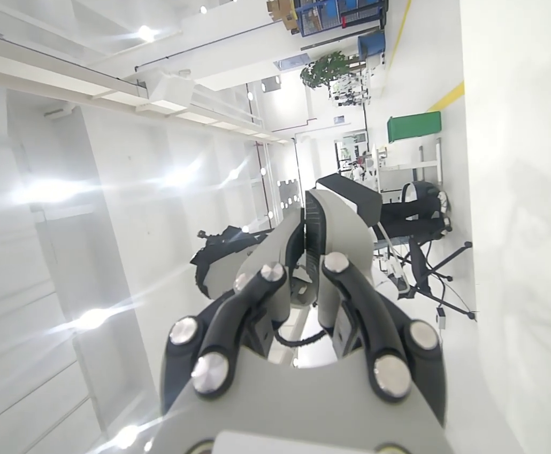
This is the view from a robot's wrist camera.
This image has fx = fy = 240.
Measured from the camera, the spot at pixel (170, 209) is 457.1 centimeters away.
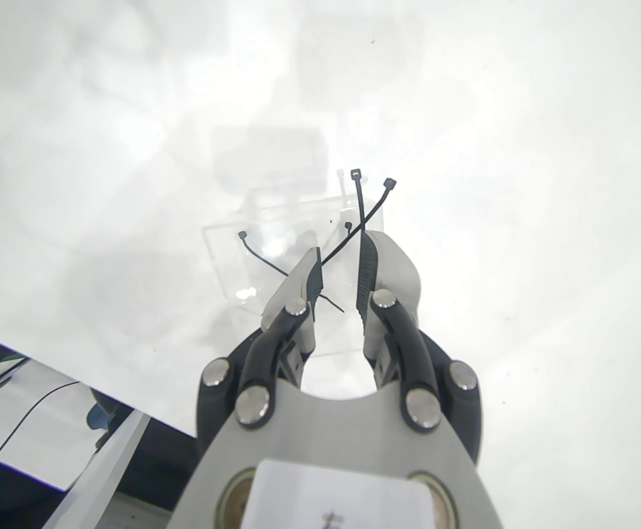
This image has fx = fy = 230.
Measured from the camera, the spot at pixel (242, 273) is 16.1 centimeters away.
